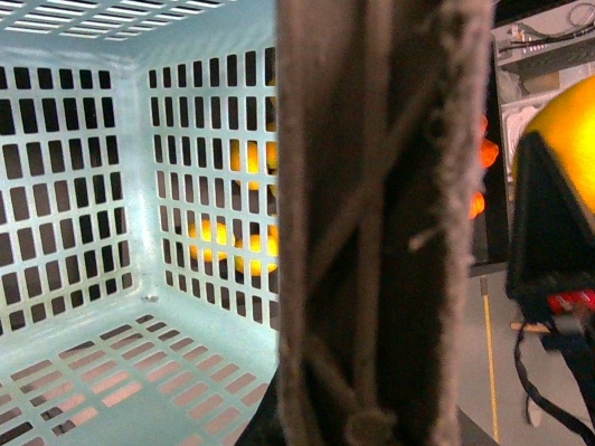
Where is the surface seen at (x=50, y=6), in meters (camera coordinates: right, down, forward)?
(-0.117, -0.103, 0.209)

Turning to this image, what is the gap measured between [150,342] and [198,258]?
69 millimetres

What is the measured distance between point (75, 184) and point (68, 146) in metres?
0.027

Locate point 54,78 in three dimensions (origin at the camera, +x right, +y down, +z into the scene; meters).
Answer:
(-0.160, -0.095, 0.288)

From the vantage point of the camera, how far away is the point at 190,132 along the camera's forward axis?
0.304 meters

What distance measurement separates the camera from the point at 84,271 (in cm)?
32.3

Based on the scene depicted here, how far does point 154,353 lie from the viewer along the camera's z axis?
0.305 metres

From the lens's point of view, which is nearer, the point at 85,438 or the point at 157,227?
the point at 85,438

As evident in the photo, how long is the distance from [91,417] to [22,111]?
191mm

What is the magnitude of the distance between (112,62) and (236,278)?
0.579ft

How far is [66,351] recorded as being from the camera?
1.013 ft

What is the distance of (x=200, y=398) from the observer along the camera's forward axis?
27.1 centimetres

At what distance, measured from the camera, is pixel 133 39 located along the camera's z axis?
0.296 metres

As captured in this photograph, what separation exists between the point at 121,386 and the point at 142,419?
3.4 centimetres

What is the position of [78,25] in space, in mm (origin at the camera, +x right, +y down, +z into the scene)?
(-123, -112, 248)

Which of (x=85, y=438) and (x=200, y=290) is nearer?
(x=85, y=438)

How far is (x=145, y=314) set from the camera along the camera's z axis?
0.351 m

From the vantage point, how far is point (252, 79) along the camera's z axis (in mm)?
269

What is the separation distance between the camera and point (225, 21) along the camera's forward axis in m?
0.257

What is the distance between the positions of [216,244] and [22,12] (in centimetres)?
17.6
